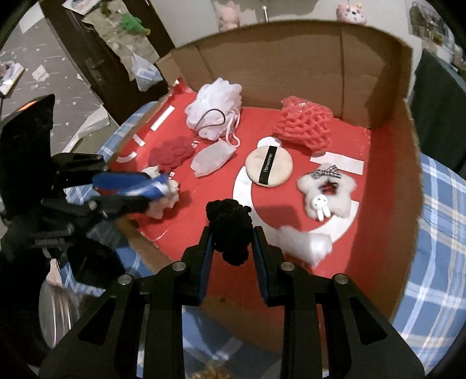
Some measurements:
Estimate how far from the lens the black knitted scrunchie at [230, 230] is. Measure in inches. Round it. about 4 inches
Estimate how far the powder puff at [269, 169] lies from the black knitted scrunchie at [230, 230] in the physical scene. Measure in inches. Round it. about 4 inches
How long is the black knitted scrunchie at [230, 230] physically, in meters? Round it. about 0.05 meters
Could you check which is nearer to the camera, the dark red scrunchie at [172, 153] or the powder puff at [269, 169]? the powder puff
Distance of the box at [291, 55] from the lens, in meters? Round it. about 0.17 meters
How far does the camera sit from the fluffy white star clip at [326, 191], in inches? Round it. about 6 inches
